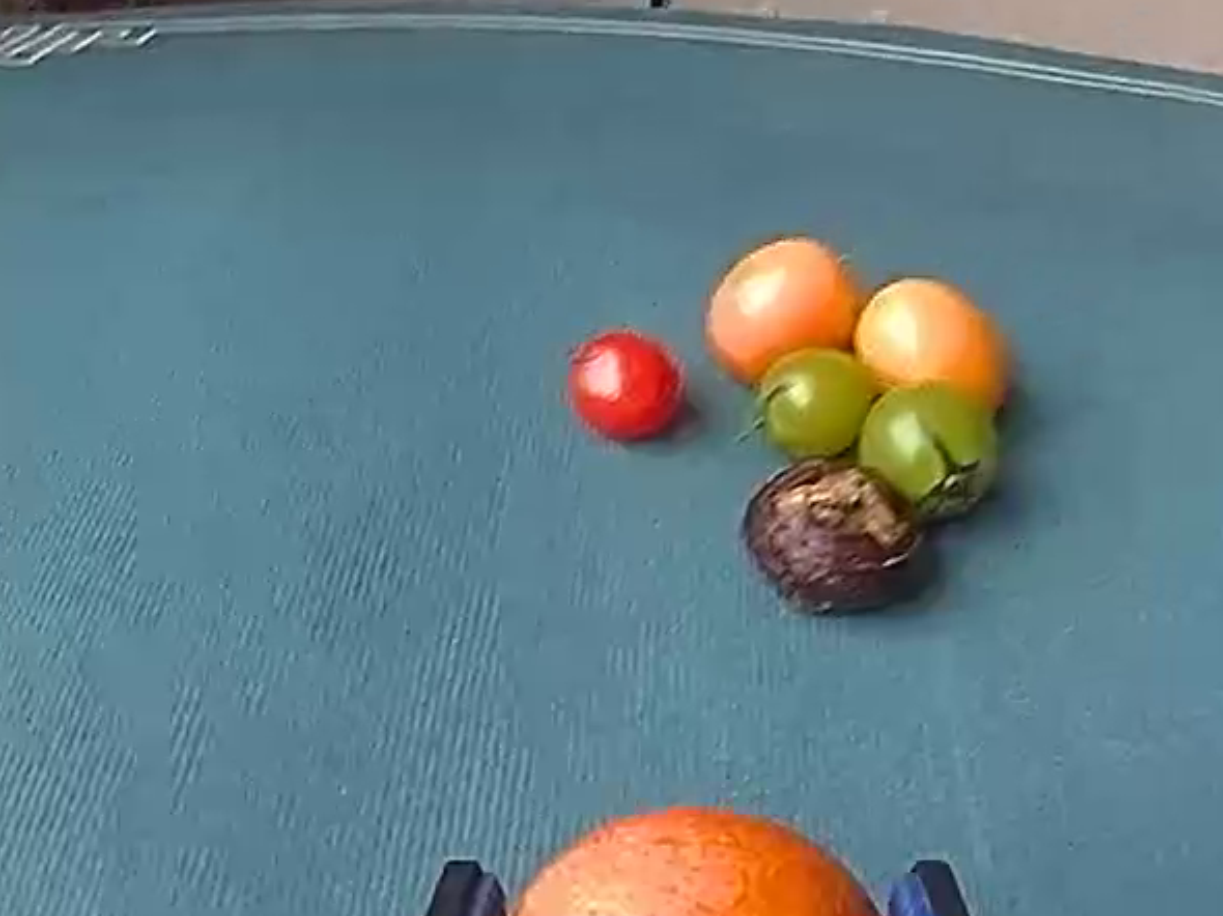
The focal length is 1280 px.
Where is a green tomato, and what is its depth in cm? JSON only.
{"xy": [935, 444], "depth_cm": 29.8}
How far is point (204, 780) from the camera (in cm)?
24.1
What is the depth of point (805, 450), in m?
0.319
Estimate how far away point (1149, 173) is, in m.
0.490
